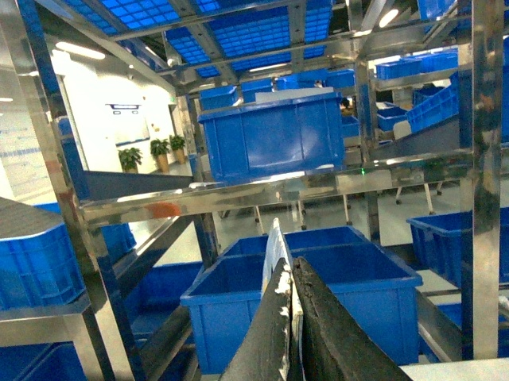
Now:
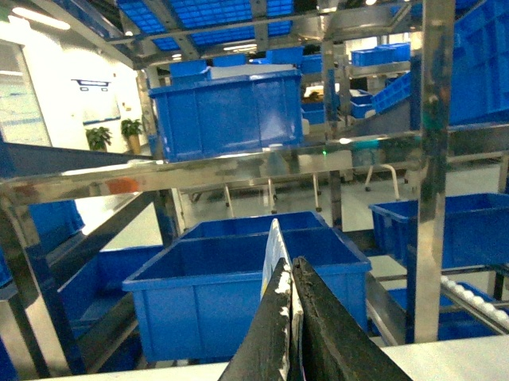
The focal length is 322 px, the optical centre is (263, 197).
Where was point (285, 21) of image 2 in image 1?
[319, 45]
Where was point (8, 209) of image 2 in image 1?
[83, 228]
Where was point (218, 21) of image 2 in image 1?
[257, 49]
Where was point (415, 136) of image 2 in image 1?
[467, 154]
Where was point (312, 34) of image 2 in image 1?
[344, 55]
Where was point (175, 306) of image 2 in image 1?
[230, 321]
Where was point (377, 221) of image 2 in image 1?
[416, 235]
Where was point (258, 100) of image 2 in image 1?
[301, 121]
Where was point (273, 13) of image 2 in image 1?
[309, 39]
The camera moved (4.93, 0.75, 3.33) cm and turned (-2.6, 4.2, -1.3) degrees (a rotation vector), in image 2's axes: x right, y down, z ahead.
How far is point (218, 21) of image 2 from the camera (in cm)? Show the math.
Match in image 1: (257, 49)
Lens distortion: small
Corrected for the turn = (257, 49) rotated by (2.6, -4.2, 1.3) degrees = (237, 30)
Disparity in x = 237 - 218 = 19 px
Pixels from centre = 237 - 263 = -26 px
Depth = (focal length × move right - pixels from centre × move ahead) / disparity = (322 × 4.93 - (-26) × 3.33) / 19 = (1587.46 - (-86.58)) / 19 = 1674.04 / 19 = 88.1 cm
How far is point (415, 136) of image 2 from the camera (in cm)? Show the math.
Match in image 1: (467, 154)
Lens distortion: small
Corrected for the turn = (467, 154) rotated by (2.6, -4.2, 1.3) degrees = (438, 145)
Disparity in x = 438 - 415 = 23 px
Pixels from centre = 438 - 263 = 175 px
Depth = (focal length × move right - pixels from centre × move ahead) / disparity = (322 × 4.93 - 175 × 3.33) / 23 = (1587.46 - 582.75) / 23 = 1004.71 / 23 = 43.7 cm
